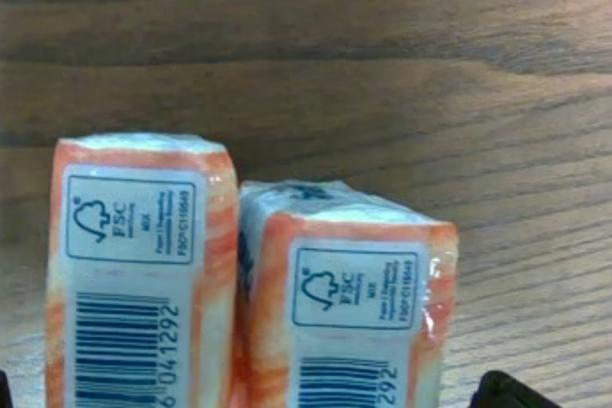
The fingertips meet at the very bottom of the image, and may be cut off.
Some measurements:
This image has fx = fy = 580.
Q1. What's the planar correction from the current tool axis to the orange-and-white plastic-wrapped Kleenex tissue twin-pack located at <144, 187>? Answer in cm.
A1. Shift 1.0 centimeters left and 4.3 centimeters up.

